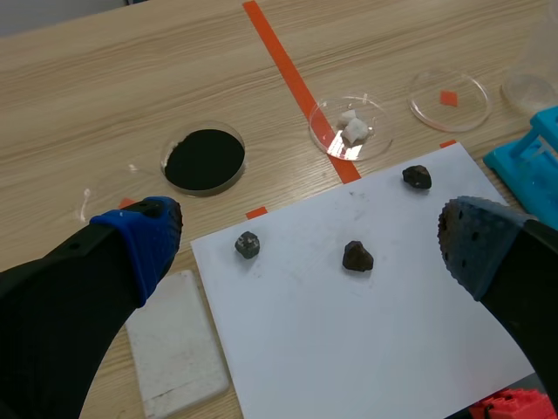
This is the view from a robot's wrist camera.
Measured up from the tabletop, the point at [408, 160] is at 0.000 m.
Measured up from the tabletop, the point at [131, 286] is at 0.206 m.
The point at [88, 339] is 0.217 m above the tabletop.
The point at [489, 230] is 0.216 m above the tabletop.
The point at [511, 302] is 0.212 m above the tabletop.
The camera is 0.296 m above the tabletop.
